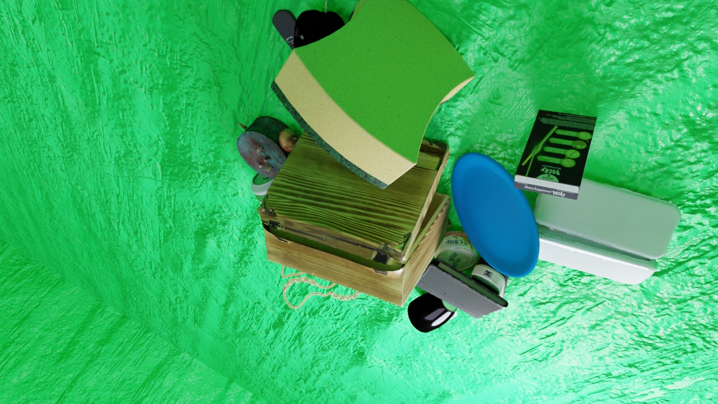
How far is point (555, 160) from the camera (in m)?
0.700
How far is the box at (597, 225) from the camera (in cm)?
82.4
